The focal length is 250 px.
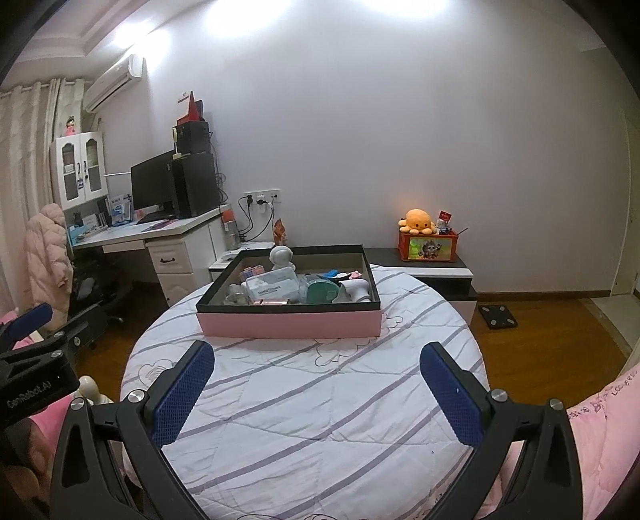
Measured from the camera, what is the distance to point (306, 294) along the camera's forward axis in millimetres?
403

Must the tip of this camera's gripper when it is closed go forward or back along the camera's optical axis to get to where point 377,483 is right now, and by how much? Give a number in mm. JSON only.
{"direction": "forward", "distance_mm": 26}

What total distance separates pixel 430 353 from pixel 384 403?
178 mm

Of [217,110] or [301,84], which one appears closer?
[301,84]

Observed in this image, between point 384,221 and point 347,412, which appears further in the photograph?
point 384,221

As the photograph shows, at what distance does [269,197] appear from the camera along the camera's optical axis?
4.940 ft

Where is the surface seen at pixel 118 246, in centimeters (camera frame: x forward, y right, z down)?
(122.2, -128.0, -18.4)

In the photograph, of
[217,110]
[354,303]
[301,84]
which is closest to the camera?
[354,303]

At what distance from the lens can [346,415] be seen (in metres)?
0.231

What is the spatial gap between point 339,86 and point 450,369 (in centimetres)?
154.6

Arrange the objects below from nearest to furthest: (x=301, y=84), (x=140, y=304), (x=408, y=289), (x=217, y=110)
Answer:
(x=408, y=289)
(x=301, y=84)
(x=217, y=110)
(x=140, y=304)

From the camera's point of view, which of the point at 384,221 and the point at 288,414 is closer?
the point at 288,414

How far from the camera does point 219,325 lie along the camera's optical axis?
0.357 metres

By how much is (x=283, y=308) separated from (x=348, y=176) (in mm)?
1235

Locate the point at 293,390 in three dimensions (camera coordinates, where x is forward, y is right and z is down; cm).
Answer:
(27.0, -2.5, 13.8)

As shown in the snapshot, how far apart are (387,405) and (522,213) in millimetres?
1759

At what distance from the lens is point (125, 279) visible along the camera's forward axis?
2062mm

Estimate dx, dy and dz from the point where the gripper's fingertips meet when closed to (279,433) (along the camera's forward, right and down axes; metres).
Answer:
(0.087, -0.038, 0.127)

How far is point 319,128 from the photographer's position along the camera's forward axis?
1.269 m

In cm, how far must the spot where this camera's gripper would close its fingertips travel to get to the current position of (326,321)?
21.3

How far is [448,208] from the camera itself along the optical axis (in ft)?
4.389

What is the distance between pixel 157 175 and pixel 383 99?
1545 mm

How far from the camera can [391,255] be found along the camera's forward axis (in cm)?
139.1

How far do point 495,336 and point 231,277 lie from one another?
1513 millimetres

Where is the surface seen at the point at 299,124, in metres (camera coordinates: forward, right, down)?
(1.272, -0.093, -0.893)

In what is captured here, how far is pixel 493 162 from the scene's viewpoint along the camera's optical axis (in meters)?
1.132

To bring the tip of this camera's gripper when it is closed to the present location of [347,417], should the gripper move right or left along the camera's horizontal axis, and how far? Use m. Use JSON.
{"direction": "right", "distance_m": 0.033}
